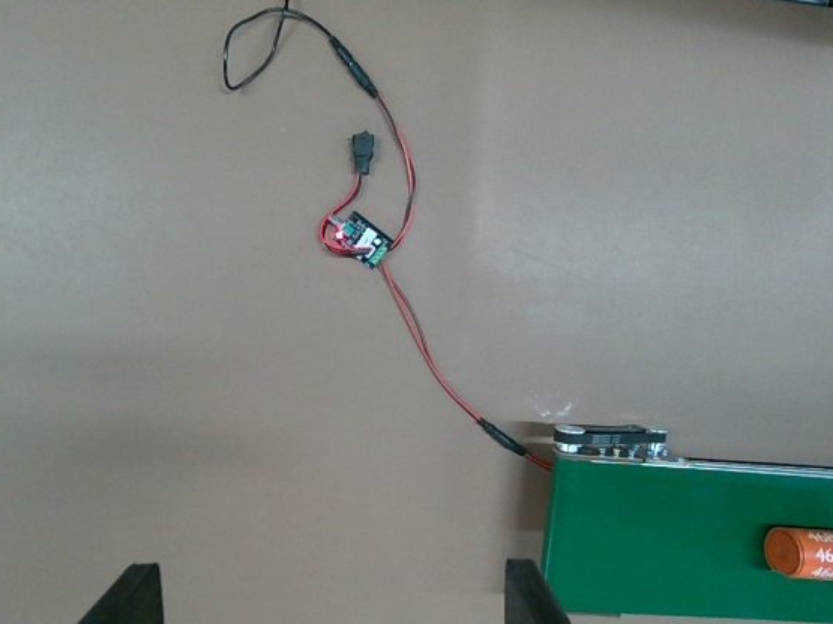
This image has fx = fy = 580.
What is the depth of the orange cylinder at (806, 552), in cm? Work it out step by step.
Actual size ≈ 4.5 cm
Endpoints: (805, 579), (807, 528)
Apparent size = sqrt((807 - 805)^2 + (579 - 528)^2) = 51 px
Depth = focal length * actual size / apparent size = 580 * 4.5 / 51 = 51.2 cm
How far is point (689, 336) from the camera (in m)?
0.600
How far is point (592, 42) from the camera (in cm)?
56.1
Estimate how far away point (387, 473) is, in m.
0.602
